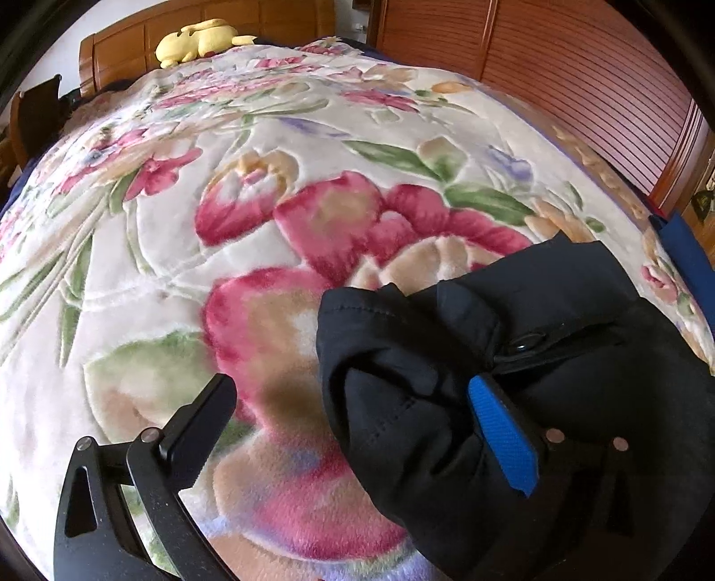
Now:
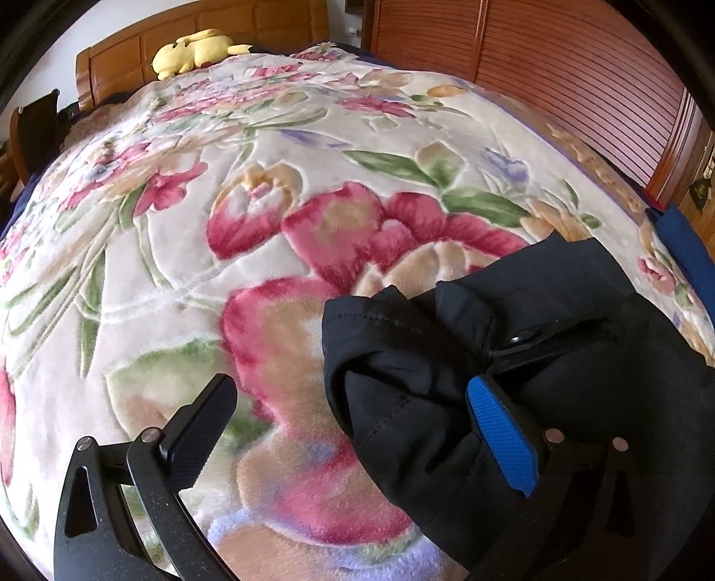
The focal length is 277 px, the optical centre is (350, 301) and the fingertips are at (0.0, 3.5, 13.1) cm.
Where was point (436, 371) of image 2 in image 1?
[442, 372]
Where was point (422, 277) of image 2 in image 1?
[422, 273]
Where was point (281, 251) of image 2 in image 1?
[272, 239]
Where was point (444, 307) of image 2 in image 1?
[446, 307]
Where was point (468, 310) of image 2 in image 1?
[471, 312]
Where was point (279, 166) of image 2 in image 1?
[275, 153]
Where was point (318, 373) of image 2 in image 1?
[307, 373]
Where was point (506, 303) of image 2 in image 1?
[508, 301]
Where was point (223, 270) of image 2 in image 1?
[209, 258]
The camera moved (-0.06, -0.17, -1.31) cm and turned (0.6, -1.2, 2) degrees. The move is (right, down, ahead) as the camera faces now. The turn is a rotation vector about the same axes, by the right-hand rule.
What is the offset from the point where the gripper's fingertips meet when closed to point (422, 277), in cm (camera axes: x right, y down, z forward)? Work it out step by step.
Same point in image 1: (422, 273)
Lens distortion: small
Corrected for the turn = (422, 273) rotated by (-0.6, 1.2, -2) degrees = (427, 273)
Shift in x = 427 - 422 = 5 px, too small to triangulate
Depth by eye ~ 17.6 cm
Right of the camera = (x - centre x) * depth / focal length = (422 - 350) * 17.6 / 277 = 4.6 cm
Down from the camera = (y - centre y) * depth / focal length = (277 - 301) * 17.6 / 277 = -1.5 cm
Offset = (right, down, depth) - fingertips = (4.6, -1.5, 17.6) - (0.0, 3.5, 13.1) = (4.6, -5.0, 4.5) cm
Would the fingertips close on that exact spot? no
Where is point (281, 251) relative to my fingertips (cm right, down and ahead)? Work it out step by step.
Same point in image 1: (272, 239)
Lens distortion: small
Corrected for the turn = (272, 239) rotated by (-0.6, 1.2, -2) degrees = (276, 245)
Shift in y = 245 - 251 = -6 px, too small to triangulate
Depth by eye ~ 18.3 cm
Right of the camera ~ -4.7 cm
Down from the camera ~ -3.4 cm
Offset = (right, down, depth) - fingertips = (-4.7, -3.4, 18.3) - (0.0, 3.5, 13.1) = (-4.7, -6.9, 5.2) cm
Would the fingertips close on that exact spot? no
